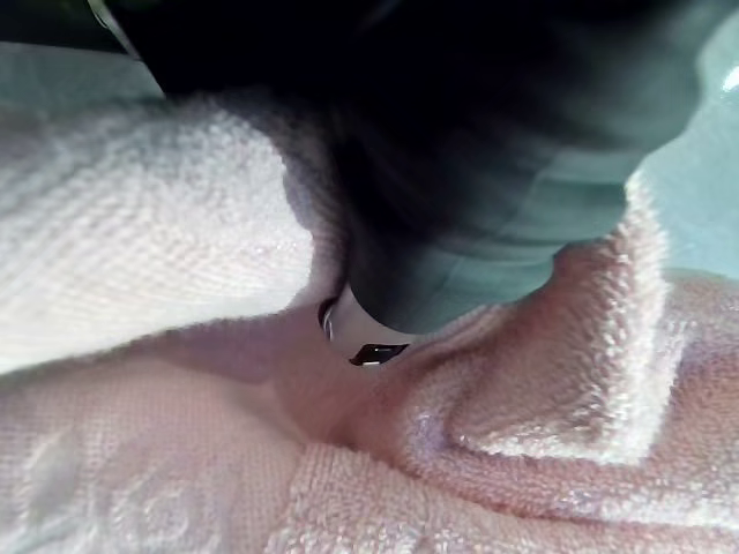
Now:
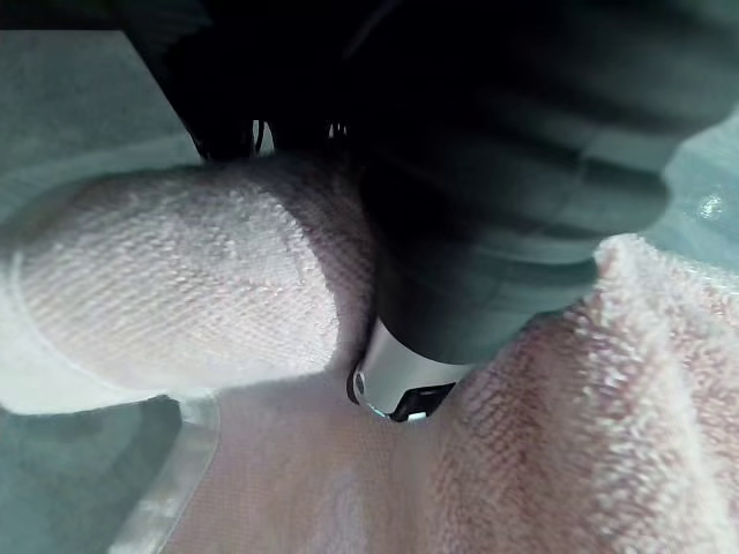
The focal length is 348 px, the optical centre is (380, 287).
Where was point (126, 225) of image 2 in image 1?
moved
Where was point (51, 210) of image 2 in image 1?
moved
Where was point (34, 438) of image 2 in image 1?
out of view
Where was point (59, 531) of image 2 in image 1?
out of view
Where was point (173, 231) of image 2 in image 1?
moved
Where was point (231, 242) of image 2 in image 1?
moved
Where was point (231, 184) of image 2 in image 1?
moved
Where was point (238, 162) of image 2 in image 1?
on the gripper
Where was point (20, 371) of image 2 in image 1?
out of view
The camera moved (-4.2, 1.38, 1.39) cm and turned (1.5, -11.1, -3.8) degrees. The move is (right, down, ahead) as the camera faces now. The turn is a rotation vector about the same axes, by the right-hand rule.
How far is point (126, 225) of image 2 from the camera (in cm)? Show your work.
In image 1: it moved, so can't triangulate
Depth: about 7.2 cm
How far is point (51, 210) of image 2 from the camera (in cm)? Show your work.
In image 1: it moved, so can't triangulate
Depth: about 7.5 cm
